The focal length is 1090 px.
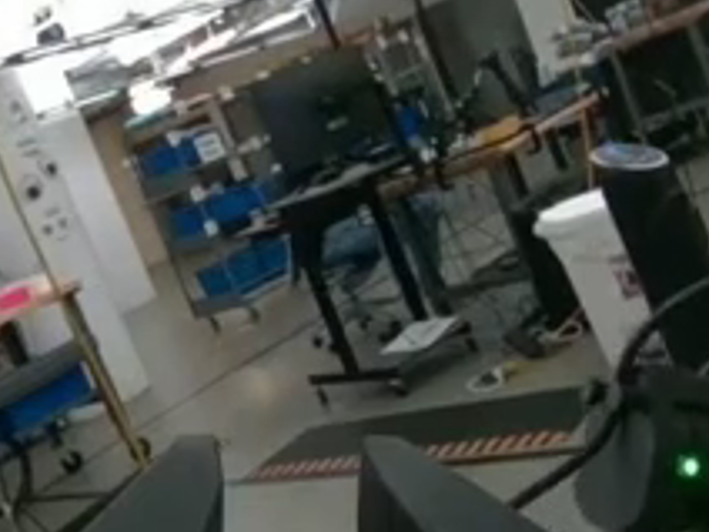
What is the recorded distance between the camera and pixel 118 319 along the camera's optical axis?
18.366 ft

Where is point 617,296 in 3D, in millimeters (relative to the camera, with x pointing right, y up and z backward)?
(904, -109, -4002)

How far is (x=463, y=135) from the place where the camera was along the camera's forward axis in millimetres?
5416

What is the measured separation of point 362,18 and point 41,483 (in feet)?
9.39

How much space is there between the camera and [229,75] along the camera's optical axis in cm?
575.0

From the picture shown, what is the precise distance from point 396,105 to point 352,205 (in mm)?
579

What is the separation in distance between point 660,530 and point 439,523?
41.1cm

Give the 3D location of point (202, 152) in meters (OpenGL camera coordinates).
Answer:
(-0.837, 0.612, -5.811)

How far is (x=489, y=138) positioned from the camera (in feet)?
16.84

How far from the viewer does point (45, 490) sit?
15.496ft

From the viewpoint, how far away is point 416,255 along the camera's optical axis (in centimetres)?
514.1

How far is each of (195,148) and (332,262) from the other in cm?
107.7

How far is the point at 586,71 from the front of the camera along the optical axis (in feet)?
18.23

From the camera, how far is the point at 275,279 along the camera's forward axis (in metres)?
6.03

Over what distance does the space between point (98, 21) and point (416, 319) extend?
219.8cm

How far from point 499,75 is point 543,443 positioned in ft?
7.98

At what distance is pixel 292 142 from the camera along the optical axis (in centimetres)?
476.7

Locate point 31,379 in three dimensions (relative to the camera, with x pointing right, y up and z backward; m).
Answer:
(-1.333, -0.468, -4.315)
